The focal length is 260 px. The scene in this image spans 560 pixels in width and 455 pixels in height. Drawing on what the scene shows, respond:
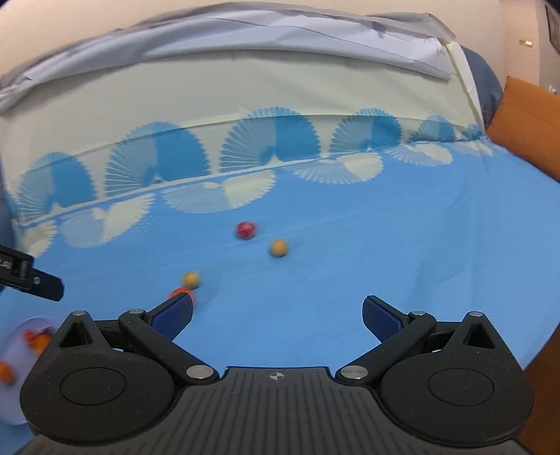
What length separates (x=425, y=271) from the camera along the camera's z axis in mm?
348

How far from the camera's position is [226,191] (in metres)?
0.589

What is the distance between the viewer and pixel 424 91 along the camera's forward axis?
27.74 inches

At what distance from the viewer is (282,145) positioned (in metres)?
0.664

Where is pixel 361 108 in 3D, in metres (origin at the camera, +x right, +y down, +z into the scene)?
(0.241, -0.367, 0.675)

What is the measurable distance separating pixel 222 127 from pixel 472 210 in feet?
2.024

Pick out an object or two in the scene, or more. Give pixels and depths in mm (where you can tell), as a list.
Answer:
- red fruit [246,230]: 438 mm
- orange cushion [525,123]

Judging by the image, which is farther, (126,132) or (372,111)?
(372,111)

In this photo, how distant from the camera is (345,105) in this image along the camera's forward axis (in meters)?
0.660

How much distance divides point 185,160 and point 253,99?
22.7 cm

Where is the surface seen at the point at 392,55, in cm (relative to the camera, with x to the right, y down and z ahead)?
(35.6, -55.7, 61.6)

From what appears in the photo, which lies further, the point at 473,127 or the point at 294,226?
the point at 473,127

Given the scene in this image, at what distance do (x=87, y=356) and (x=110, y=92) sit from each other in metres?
0.664

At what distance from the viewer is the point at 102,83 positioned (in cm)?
44.9

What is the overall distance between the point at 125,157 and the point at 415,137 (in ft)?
2.894

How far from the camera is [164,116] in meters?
0.542

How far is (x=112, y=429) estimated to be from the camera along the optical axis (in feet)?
0.104

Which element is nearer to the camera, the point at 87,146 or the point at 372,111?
the point at 87,146
